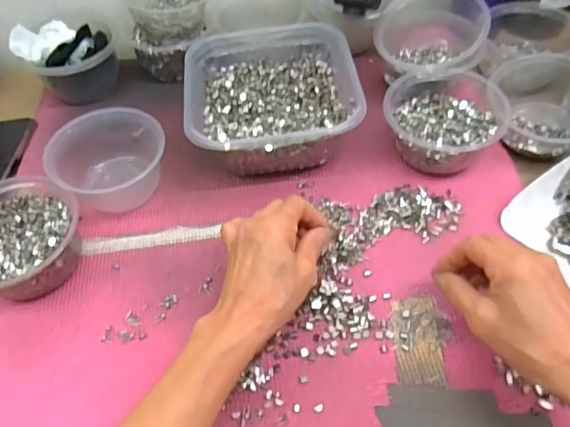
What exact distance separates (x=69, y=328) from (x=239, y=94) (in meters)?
0.296

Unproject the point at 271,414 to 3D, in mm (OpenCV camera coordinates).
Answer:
(-10, 153, 375)

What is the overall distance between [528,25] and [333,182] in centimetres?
36.3

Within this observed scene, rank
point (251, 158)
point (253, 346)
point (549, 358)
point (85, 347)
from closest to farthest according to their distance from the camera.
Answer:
point (549, 358), point (253, 346), point (85, 347), point (251, 158)

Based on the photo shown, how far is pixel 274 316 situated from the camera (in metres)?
0.351

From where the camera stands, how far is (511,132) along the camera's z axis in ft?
1.696

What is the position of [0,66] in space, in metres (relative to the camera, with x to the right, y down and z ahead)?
(-0.383, -0.198, 0.663)

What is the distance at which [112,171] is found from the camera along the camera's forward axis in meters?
0.532

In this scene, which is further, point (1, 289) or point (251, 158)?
point (251, 158)

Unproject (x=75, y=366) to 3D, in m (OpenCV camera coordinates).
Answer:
(-0.173, 0.127, 0.408)

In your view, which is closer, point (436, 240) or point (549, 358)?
point (549, 358)

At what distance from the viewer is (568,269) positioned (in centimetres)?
43.0

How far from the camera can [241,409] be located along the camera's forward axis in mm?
378

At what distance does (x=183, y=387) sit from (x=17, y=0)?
0.549 m

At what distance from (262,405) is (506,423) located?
0.589 ft

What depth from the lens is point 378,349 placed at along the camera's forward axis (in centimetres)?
39.8

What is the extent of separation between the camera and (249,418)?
374 millimetres

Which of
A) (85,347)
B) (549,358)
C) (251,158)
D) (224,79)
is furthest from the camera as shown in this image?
(224,79)

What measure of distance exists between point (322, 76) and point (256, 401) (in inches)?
13.76

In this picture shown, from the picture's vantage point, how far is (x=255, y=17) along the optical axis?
1.993ft

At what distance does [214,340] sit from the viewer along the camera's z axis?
333mm

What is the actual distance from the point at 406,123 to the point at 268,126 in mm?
137

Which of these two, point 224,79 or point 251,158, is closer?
point 251,158
